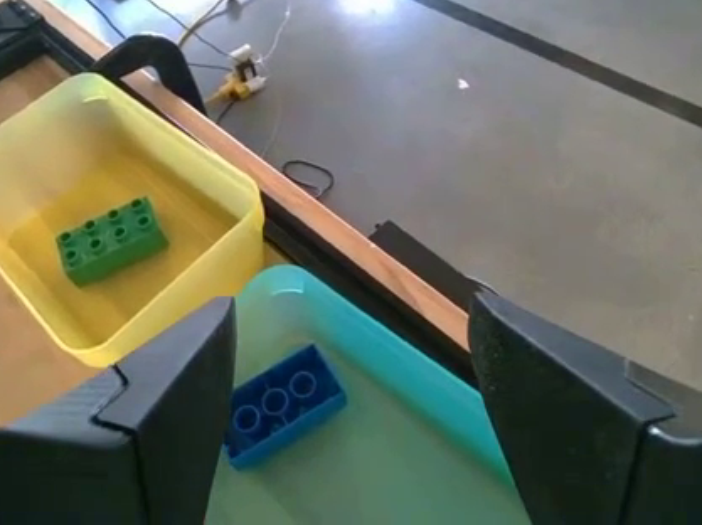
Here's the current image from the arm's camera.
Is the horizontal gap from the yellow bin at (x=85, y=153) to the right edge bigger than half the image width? yes
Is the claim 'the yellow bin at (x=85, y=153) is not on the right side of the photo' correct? yes
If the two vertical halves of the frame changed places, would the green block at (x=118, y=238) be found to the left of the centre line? no
